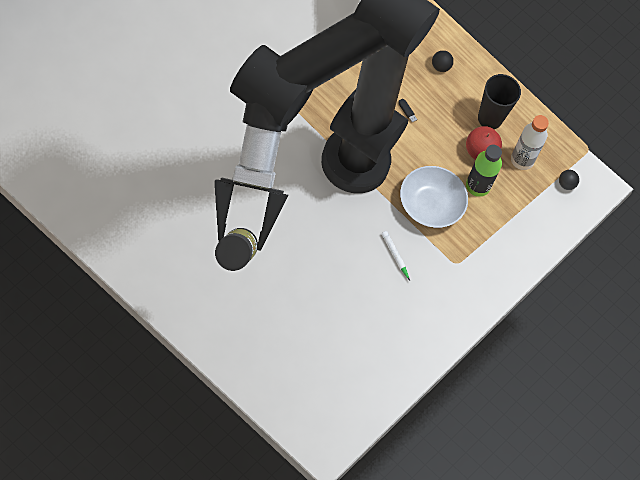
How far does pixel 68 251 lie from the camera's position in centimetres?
468.4

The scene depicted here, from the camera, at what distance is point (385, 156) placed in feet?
15.84

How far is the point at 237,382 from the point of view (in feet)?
15.13

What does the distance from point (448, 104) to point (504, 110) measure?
14.1cm

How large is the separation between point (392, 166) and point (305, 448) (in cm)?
61.4

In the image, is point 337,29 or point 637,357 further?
point 637,357

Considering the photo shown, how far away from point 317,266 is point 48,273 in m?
0.81

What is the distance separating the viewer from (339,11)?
499.5 cm

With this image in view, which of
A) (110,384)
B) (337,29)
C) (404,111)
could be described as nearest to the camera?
(337,29)

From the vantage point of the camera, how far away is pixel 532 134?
15.732ft

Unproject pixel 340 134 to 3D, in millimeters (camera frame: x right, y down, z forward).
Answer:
(38, -196, 4699)

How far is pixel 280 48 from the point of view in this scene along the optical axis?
493.6 cm

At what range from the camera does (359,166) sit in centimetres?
477.8

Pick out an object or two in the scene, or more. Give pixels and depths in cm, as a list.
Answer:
- ball (442, 61): 493.5 cm

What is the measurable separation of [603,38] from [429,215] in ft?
3.78

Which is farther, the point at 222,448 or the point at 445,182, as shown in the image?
the point at 222,448

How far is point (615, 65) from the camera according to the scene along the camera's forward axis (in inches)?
227.31

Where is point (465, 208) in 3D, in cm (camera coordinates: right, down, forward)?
(27.6, -6.0, 480.7)
